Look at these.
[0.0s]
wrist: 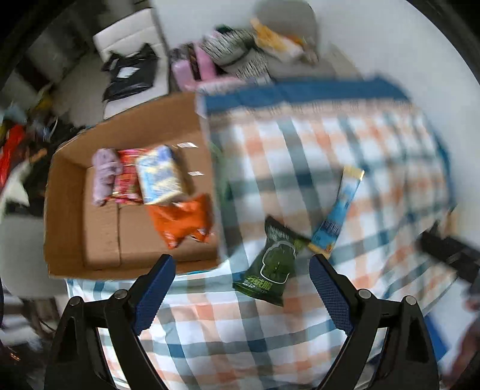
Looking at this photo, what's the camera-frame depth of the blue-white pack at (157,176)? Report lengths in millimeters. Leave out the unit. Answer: 269
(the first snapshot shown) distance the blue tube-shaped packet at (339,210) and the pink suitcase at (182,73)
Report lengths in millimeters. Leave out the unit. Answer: 1004
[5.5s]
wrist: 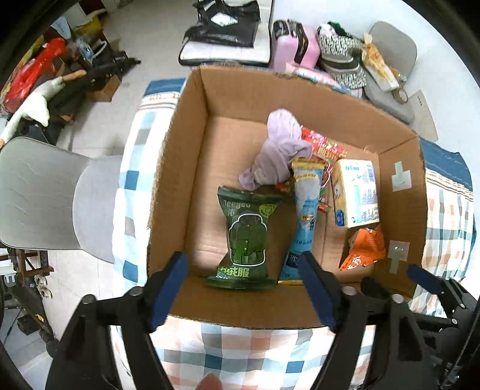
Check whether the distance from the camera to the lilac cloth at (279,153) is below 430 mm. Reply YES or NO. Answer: YES
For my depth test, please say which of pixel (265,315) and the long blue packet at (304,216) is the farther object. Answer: long blue packet at (304,216)
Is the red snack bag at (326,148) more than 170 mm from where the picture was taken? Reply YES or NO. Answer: YES
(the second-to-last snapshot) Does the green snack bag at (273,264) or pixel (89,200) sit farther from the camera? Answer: pixel (89,200)
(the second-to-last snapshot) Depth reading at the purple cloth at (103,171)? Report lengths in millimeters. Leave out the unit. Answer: 274
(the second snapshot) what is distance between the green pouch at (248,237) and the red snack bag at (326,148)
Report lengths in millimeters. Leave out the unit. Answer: 170
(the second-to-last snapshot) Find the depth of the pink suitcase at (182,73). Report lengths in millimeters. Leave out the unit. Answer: 782
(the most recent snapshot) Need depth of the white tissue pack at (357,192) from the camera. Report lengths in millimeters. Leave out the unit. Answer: 214
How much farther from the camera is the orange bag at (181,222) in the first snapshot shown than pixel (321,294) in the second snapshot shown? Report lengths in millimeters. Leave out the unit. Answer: 182
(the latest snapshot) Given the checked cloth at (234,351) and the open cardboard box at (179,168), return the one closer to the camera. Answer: open cardboard box
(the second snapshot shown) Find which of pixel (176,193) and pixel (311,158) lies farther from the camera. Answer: pixel (311,158)
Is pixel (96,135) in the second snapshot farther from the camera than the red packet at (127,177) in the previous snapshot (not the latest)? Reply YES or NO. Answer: YES
